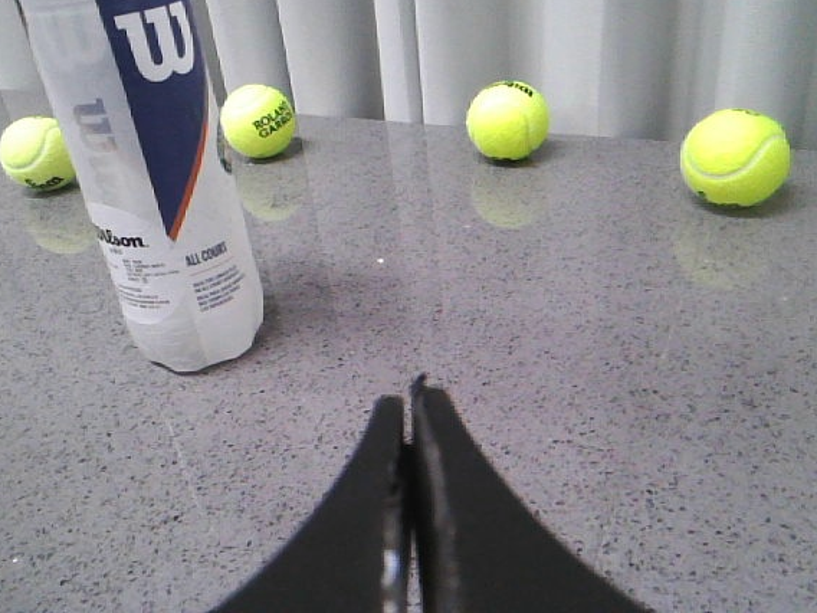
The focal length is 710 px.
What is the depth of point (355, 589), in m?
0.064
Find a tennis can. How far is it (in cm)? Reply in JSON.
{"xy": [108, 16], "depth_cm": 28.1}
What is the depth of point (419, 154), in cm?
64.0
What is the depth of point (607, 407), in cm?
33.6
